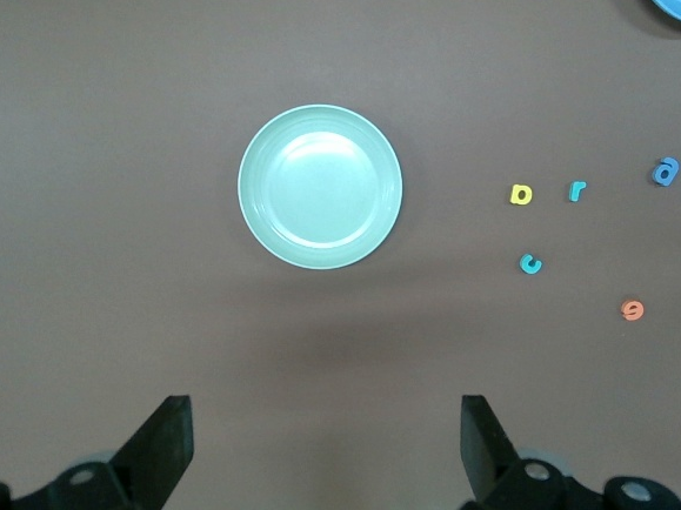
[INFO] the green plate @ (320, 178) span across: 7.7 in
